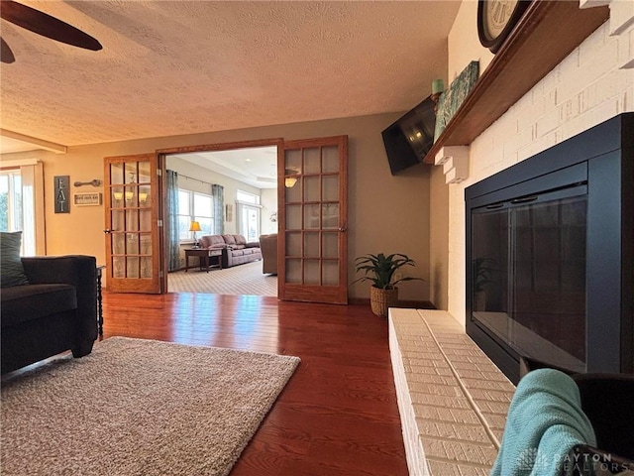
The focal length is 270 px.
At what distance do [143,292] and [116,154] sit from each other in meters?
2.10

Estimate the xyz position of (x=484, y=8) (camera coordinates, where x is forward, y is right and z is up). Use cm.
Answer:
(118, 73, 100)

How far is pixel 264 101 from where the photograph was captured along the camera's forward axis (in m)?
2.86

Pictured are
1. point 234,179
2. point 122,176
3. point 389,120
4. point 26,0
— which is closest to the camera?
point 26,0

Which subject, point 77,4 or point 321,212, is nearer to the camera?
point 77,4

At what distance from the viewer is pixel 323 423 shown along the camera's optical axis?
3.89ft

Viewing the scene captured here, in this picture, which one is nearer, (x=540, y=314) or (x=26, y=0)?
(x=540, y=314)

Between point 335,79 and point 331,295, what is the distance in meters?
2.26

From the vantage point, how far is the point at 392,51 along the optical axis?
207 cm

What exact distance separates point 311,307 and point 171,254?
4.27 m

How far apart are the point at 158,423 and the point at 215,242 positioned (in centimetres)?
561

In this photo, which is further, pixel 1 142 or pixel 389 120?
pixel 1 142

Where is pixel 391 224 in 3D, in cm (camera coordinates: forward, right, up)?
(320, 88, 16)

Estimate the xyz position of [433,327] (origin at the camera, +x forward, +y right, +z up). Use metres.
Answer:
(1.62, 0.70, -0.54)

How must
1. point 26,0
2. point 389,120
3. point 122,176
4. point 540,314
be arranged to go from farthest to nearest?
point 122,176 → point 389,120 → point 26,0 → point 540,314

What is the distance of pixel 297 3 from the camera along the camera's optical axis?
5.36 ft

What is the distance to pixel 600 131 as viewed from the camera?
0.64 m

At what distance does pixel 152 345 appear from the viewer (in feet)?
6.48

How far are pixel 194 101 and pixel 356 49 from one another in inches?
69.8

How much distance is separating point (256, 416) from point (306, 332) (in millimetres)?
1089

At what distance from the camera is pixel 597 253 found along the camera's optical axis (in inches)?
25.8

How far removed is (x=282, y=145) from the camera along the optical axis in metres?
3.42

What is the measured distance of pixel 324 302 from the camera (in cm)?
326
